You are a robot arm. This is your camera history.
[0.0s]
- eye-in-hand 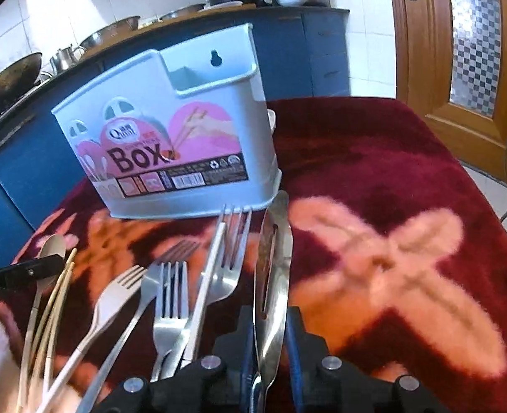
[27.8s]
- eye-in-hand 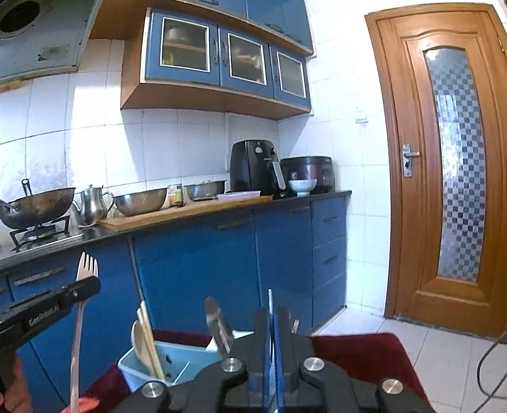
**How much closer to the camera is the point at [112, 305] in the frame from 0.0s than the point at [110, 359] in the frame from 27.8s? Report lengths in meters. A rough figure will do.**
0.42 m

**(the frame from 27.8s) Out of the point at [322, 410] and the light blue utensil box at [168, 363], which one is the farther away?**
The light blue utensil box at [168, 363]

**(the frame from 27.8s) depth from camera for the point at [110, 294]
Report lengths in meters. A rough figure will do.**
~0.60 m

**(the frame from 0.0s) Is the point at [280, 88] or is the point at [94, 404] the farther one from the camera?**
The point at [280, 88]

